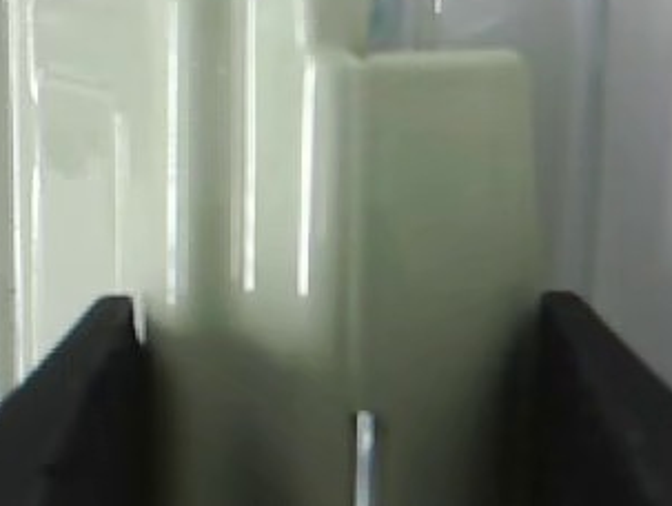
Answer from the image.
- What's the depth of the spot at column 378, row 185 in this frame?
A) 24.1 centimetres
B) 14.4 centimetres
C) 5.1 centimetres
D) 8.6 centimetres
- D)
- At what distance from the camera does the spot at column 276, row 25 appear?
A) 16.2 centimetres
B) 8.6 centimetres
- B)
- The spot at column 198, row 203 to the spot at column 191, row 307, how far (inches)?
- 0.4 inches
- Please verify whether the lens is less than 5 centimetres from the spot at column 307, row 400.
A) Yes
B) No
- B)
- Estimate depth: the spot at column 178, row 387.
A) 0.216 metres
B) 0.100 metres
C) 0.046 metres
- B)
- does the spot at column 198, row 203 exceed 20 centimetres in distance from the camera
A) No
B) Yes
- A)
